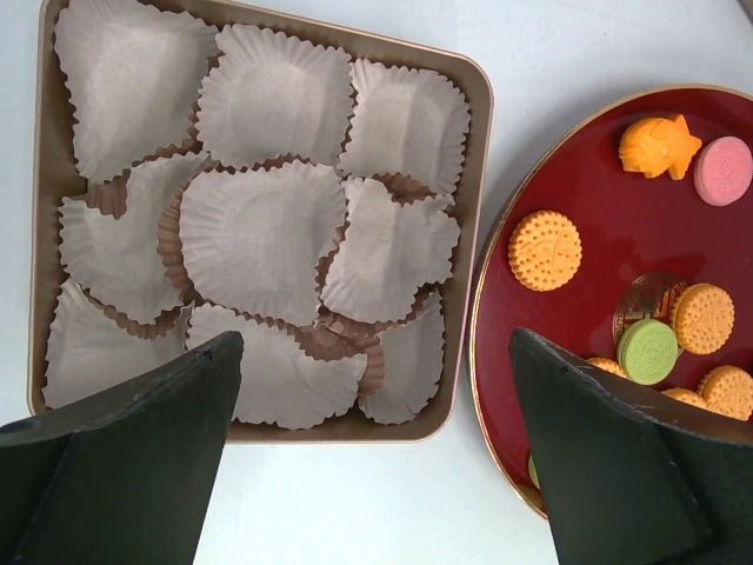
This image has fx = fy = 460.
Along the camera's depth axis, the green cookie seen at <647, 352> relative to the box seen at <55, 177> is farther.
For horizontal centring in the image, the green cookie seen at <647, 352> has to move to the left.
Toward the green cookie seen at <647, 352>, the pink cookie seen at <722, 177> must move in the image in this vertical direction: down.
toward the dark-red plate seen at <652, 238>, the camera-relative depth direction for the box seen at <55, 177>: farther
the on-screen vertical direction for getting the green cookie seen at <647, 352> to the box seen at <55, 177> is up
